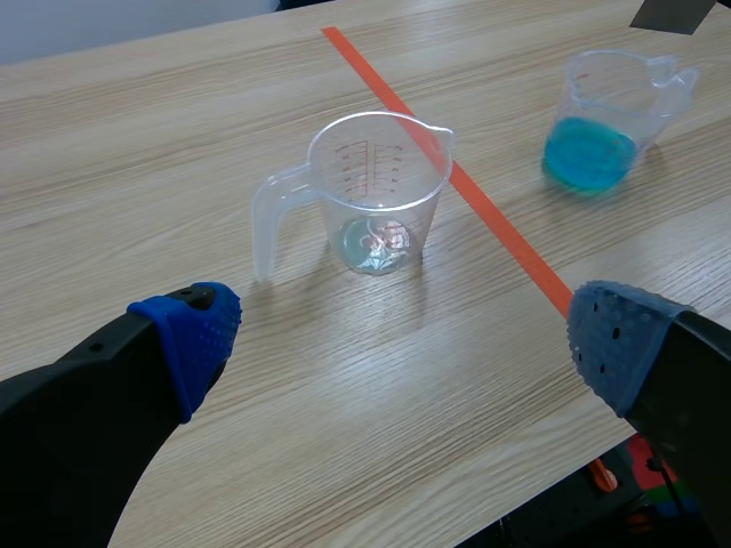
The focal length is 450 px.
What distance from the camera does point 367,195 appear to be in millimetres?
366

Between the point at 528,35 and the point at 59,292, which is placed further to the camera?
the point at 528,35

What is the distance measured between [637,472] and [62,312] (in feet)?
1.29

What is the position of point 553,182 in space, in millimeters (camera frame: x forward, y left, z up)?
(407, -167, 92)

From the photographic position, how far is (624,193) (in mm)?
402

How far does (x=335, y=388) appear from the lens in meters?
0.29

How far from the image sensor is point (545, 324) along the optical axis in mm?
322

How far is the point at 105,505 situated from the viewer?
0.08 meters

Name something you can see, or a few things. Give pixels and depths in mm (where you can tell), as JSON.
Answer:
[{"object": "clear cup", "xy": [377, 194]}, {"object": "blue cup", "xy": [600, 114], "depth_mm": 346}]

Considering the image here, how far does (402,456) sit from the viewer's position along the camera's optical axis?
0.27 meters

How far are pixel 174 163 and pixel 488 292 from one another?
0.971 ft

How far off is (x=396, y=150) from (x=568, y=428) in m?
0.22

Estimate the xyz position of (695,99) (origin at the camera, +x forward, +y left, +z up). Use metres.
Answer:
(0.490, -0.359, 0.203)

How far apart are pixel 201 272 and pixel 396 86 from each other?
0.969ft

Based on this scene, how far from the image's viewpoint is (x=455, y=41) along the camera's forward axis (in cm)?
54.1

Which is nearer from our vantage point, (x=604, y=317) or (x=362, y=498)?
(x=604, y=317)

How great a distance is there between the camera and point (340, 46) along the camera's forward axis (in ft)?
1.72

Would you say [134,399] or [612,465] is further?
[612,465]
